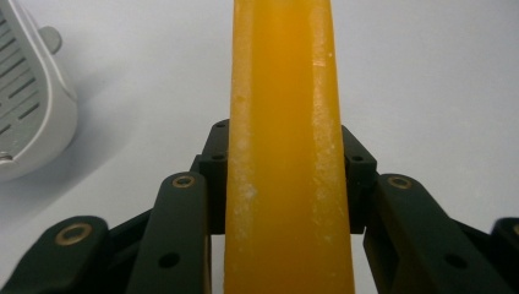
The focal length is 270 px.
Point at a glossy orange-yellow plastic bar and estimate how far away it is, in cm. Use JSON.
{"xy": [287, 229], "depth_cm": 6.9}
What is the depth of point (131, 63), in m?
0.21
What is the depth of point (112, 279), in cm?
6.1
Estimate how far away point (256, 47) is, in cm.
8.3
